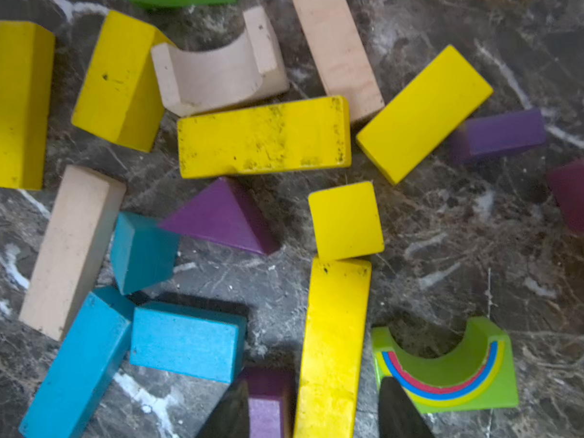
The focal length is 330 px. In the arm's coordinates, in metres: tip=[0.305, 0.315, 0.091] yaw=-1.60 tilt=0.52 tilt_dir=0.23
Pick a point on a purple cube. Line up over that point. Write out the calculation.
Purple cube: pixel (269, 413)
Where the gripper would land: (333, 326)
Gap right in the image ≈ -0.029 m
Gap up in the image ≈ -0.035 m
Image right, in the arm's axes = (cos(yaw), sin(yaw)) = (cos(-1.60), sin(-1.60)) = (-0.029, -1.000)
Image up, in the arm's axes = (-sin(yaw), cos(yaw)) = (1.000, -0.029)
Move = gap right * image right + gap up * image up = -0.029 * (-0.029, -1.000) + (-0.035) * (1.000, -0.029) = (-0.034, 0.030) m
New position = tip + move = (0.305, 0.315) + (-0.034, 0.030) = (0.271, 0.345) m
Length of the move = sqrt((-0.034)^2 + 0.030^2) = 0.045 m
Already lined up (within 0.02 m)? 0.045 >= 0.02, so no
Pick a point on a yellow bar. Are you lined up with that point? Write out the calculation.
Yellow bar: pixel (332, 355)
Where the gripper would land: (333, 326)
Gap right in the image ≈ -0.001 m
Gap up in the image ≈ -0.014 m
Image right, in the arm's axes = (cos(yaw), sin(yaw)) = (cos(-1.60), sin(-1.60)) = (-0.029, -1.000)
Image up, in the arm's axes = (-sin(yaw), cos(yaw)) = (1.000, -0.029)
Move = gap right * image right + gap up * image up = -0.001 * (-0.029, -1.000) + (-0.014) * (1.000, -0.029) = (-0.014, 0.001) m
New position = tip + move = (0.305, 0.315) + (-0.014, 0.001) = (0.291, 0.316) m
Length of the move = sqrt((-0.014)^2 + 0.001^2) = 0.014 m
Lined up (within 0.02 m)? 0.014 < 0.02, so yes
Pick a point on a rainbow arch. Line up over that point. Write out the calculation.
Rainbow arch: pixel (448, 375)
Where the gripper would land: (333, 326)
Gap right in the image ≈ 0.053 m
Gap up in the image ≈ -0.017 m
Image right, in the arm's axes = (cos(yaw), sin(yaw)) = (cos(-1.60), sin(-1.60)) = (-0.029, -1.000)
Image up, in the arm's axes = (-sin(yaw), cos(yaw)) = (1.000, -0.029)
Move = gap right * image right + gap up * image up = 0.053 * (-0.029, -1.000) + (-0.017) * (1.000, -0.029) = (-0.019, -0.053) m
New position = tip + move = (0.305, 0.315) + (-0.019, -0.053) = (0.286, 0.262) m
Length of the move = sqrt((-0.019)^2 + (-0.053)^2) = 0.056 m
Already lined up (within 0.02 m)? 0.056 >= 0.02, so no
